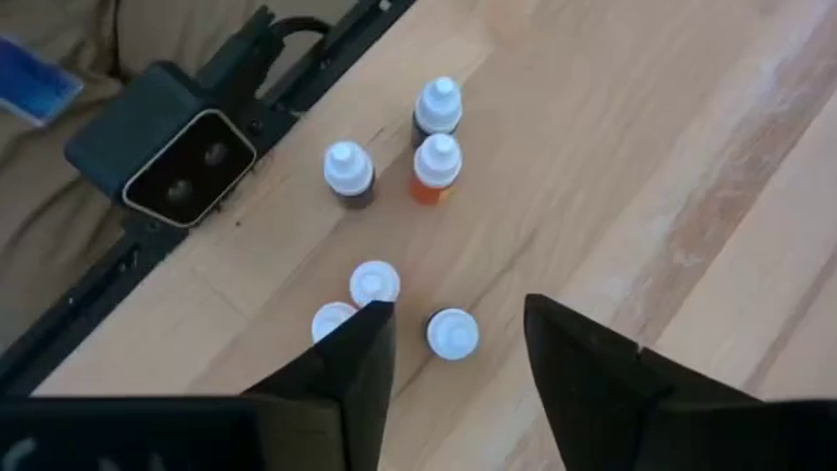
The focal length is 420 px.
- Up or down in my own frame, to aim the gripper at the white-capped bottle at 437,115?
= up
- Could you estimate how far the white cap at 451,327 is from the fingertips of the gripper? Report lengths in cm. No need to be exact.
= 3
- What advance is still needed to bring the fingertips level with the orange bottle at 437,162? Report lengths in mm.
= 52
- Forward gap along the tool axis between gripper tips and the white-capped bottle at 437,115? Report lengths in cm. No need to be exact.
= 6
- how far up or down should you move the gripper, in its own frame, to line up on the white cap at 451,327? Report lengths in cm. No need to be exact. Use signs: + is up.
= -2
